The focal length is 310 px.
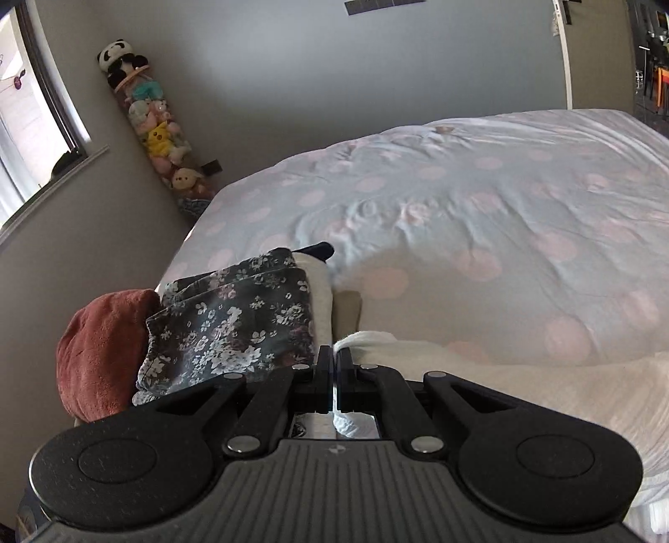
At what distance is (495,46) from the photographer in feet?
3.957

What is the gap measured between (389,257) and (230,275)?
26.8 centimetres

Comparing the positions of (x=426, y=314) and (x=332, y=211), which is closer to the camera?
(x=426, y=314)

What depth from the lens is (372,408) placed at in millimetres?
98

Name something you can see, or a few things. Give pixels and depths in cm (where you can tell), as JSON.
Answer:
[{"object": "bed", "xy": [460, 209], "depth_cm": 56.8}, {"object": "white crinkled garment", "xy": [557, 386]}, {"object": "rust-red towel", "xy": [100, 347], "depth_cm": 35.6}]

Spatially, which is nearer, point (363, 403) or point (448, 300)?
point (363, 403)

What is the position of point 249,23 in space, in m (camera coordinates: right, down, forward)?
(-0.476, -1.428, 1.258)

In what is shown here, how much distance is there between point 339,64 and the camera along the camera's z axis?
1441mm

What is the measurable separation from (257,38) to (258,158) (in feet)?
2.617

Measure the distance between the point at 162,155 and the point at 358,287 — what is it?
175.0cm

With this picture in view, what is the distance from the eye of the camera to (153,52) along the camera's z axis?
129.2 cm

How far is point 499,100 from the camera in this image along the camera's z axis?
56.01 inches

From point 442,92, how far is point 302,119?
0.840 m

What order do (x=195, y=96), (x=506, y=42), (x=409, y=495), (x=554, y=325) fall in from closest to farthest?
(x=409, y=495) → (x=554, y=325) → (x=506, y=42) → (x=195, y=96)

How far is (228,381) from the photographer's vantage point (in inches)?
3.52

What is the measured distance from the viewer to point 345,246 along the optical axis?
591mm

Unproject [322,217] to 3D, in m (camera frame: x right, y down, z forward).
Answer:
(-0.029, -0.137, 0.699)

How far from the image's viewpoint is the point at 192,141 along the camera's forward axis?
1.772 m
